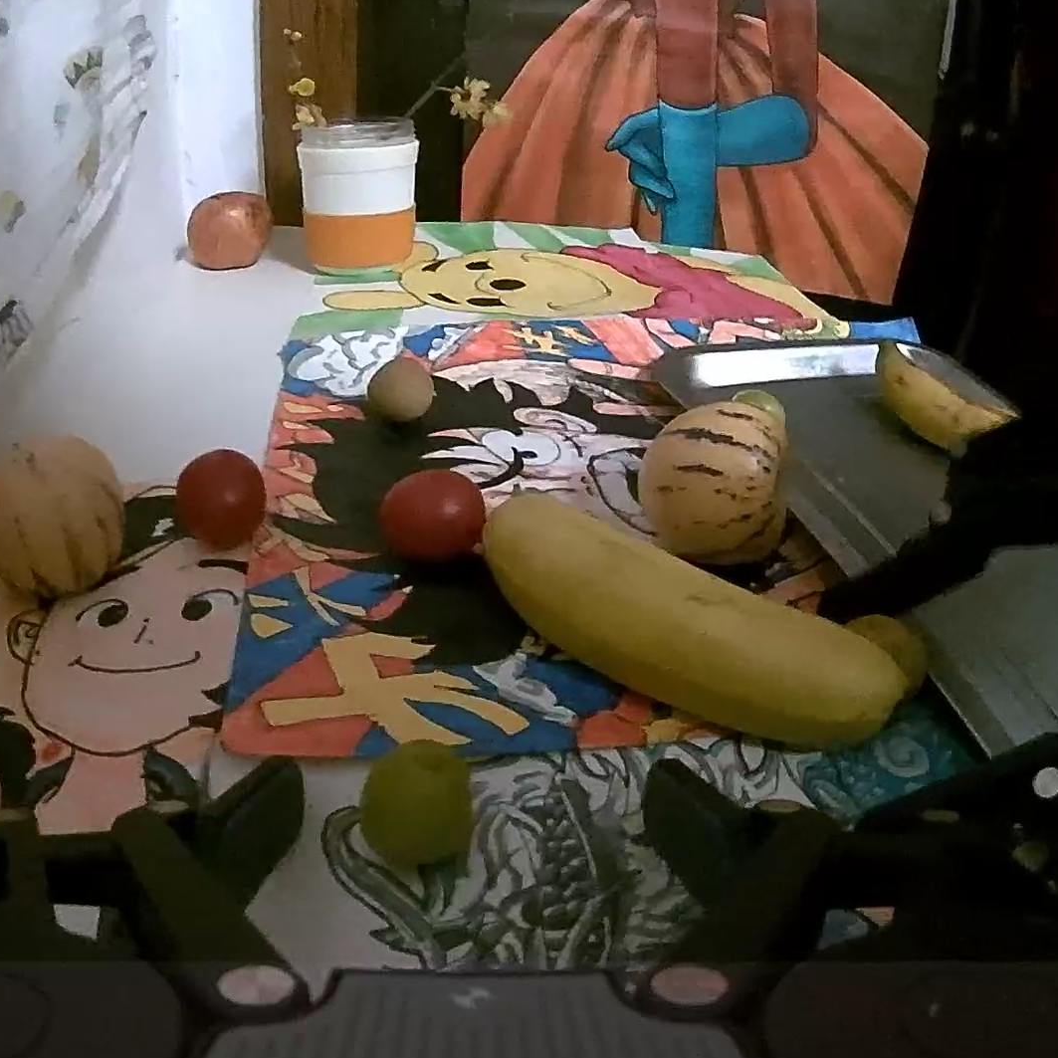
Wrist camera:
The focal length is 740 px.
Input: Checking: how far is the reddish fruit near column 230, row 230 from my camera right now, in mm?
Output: The depth is 472mm.
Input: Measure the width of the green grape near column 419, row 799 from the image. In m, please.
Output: Roughly 0.024m.
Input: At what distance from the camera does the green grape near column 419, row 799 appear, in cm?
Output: The camera is 14.4cm from the green grape near column 419, row 799.
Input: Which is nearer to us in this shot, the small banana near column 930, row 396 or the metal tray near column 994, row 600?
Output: Closer: the metal tray
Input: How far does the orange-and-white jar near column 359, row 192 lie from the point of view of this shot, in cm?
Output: I'd estimate 44.3cm.
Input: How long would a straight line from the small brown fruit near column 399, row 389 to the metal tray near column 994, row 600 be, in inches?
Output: Best guess: 10.0in.
